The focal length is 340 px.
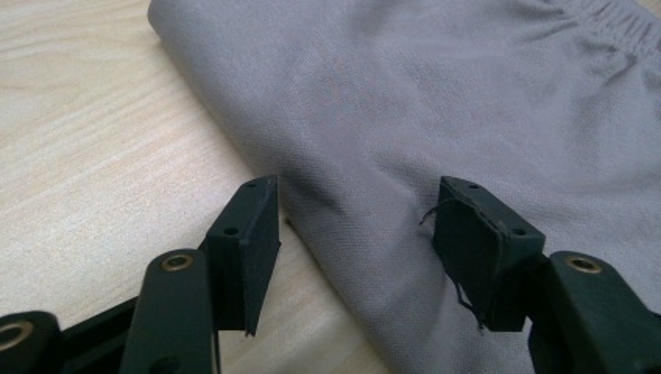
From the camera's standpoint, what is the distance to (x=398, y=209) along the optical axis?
9.6 centimetres

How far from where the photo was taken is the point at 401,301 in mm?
85

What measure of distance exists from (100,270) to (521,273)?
0.109 meters

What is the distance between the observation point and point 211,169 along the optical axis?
0.383ft

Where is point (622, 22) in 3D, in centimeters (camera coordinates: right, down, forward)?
(13.7, -7.8, 15.8)

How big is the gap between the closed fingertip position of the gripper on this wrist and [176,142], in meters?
0.068

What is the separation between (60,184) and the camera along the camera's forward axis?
0.105 metres

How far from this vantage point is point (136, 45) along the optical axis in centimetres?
13.4

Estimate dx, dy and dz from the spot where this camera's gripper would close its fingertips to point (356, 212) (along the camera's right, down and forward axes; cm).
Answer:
(-0.3, -0.1, -2.3)

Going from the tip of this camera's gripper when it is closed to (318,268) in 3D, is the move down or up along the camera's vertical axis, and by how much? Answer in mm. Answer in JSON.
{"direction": "down", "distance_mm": 18}

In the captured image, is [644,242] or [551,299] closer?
[551,299]

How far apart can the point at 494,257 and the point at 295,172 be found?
53 mm

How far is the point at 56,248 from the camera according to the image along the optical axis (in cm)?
9.7

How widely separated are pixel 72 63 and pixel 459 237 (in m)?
0.147

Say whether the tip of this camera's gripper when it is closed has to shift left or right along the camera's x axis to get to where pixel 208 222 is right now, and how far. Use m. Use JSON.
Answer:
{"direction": "left", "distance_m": 0.049}

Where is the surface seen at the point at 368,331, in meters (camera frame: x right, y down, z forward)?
(0.010, 0.036, 0.085)

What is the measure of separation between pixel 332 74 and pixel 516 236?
7.2 cm

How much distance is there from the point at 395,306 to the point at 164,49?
13.0 cm

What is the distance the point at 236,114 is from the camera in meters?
0.098

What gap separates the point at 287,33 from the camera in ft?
0.362

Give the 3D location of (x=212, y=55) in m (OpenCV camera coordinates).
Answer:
(-0.035, -0.040, 0.101)

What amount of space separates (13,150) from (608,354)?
156 mm

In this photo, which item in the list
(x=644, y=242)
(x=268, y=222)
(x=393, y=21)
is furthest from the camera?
(x=393, y=21)

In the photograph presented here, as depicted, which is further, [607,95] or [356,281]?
[607,95]

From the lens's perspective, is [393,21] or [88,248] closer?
[88,248]

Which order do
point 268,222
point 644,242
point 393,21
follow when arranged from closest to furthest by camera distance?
1. point 268,222
2. point 644,242
3. point 393,21

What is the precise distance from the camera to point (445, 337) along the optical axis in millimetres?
83
